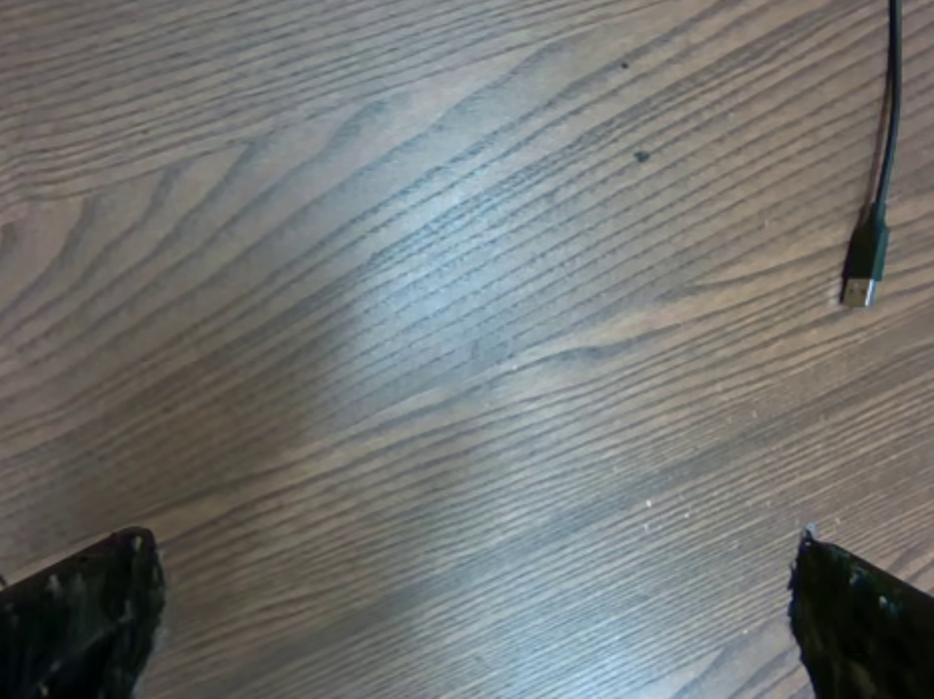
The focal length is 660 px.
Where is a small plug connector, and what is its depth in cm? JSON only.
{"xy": [866, 258], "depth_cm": 30.8}
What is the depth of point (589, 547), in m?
0.29
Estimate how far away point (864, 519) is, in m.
0.32
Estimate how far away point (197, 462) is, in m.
0.26
